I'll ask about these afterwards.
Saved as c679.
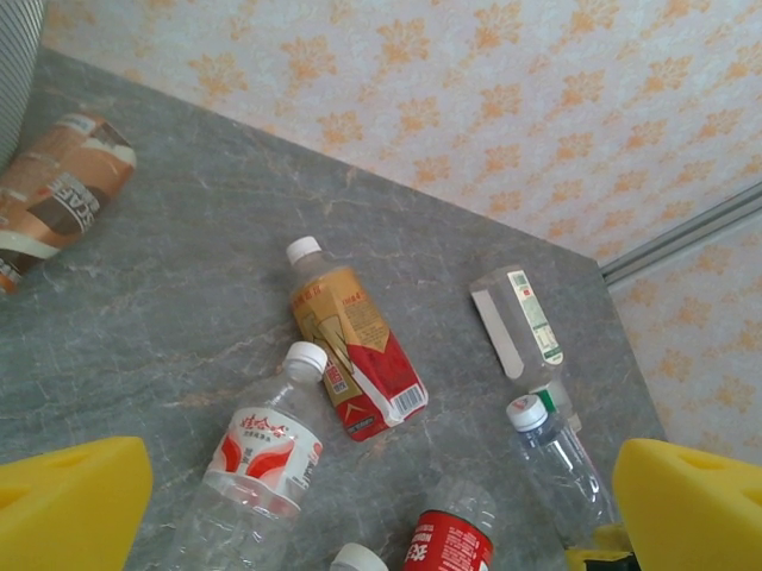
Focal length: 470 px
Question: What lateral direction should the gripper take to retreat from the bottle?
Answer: Right

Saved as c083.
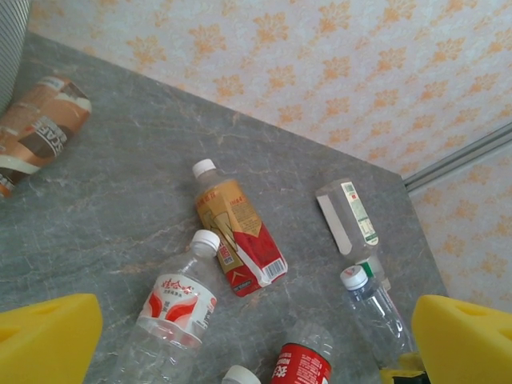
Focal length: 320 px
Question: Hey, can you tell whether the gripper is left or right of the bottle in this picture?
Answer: Right

